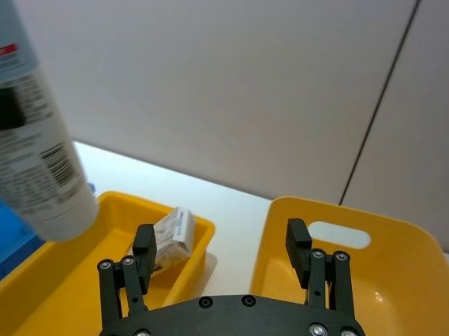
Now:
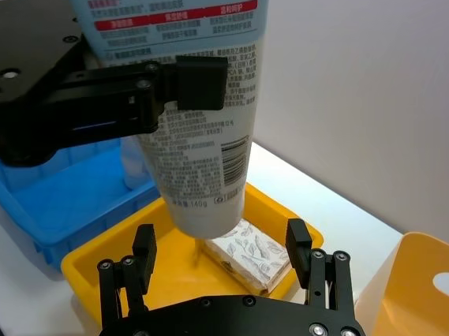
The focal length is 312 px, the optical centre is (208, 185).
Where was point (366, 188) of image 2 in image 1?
[246, 175]
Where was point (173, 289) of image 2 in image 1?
[90, 312]
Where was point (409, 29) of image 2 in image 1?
[228, 43]
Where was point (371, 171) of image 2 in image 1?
[244, 160]
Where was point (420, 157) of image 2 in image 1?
[273, 138]
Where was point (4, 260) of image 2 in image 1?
out of view
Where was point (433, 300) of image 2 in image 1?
hidden
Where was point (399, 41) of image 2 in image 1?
[225, 52]
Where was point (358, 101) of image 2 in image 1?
[214, 105]
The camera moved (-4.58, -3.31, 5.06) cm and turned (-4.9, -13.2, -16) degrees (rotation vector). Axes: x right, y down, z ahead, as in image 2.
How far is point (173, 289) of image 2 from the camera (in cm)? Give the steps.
Match in image 1: (90, 312)
Lens distortion: small
Corrected for the turn = (90, 312) rotated by (4.9, 13.2, 16) degrees = (144, 251)
Parallax in y = 251 - 289 = -38 px
Pixels from centre = 251 - 185 = 66 px
Depth = (focal length × move down - pixels from centre × move ahead) / parallax = (312 × (-3.31) - 66 × 5.06) / (-38) = (-1032.72 - 333.96) / (-38) = -1366.68 / (-38) = 36.0 cm
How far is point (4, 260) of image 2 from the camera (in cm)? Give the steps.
Match in image 1: out of view, so can't triangulate
Depth by eye ≈ 35.9 cm
